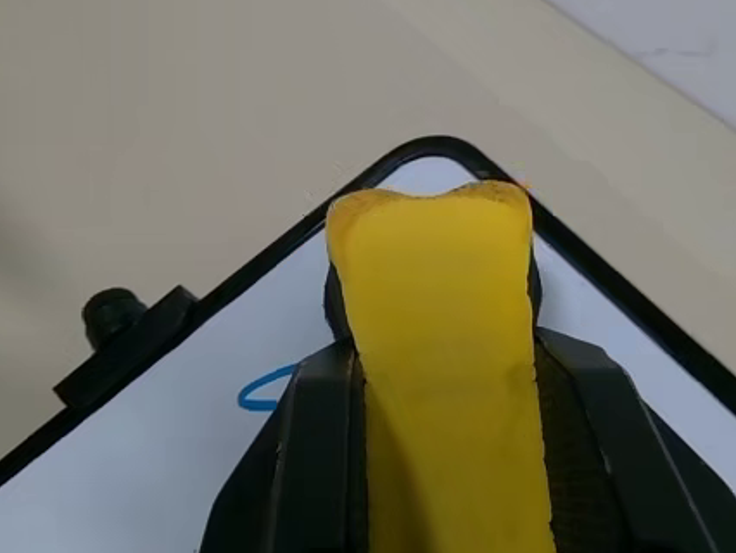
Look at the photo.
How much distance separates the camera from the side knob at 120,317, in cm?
13.8
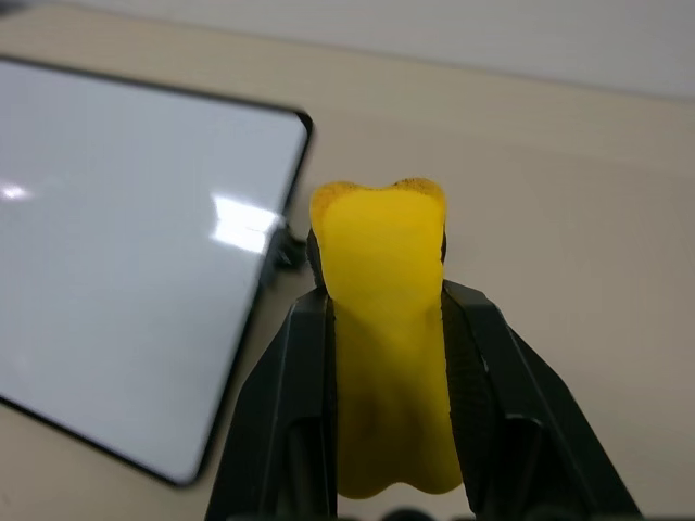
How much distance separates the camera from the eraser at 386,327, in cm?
8.9
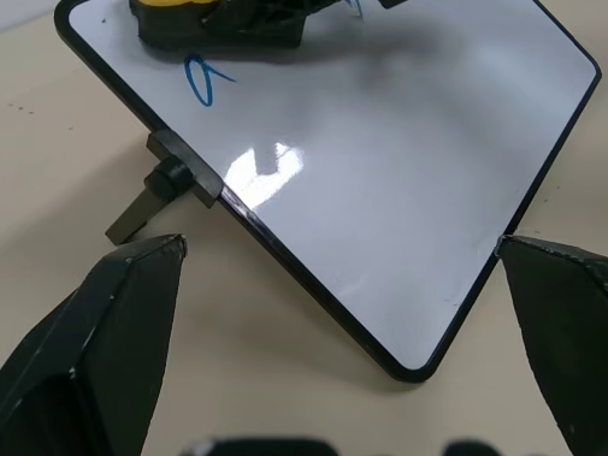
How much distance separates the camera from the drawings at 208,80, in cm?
18.7
